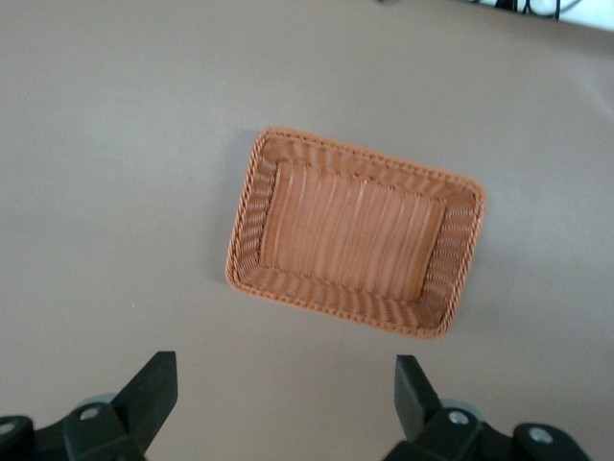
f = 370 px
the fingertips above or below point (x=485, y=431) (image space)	above
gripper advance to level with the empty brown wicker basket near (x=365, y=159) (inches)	14.7
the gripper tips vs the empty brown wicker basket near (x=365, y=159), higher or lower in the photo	lower
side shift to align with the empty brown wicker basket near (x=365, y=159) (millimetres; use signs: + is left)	-87
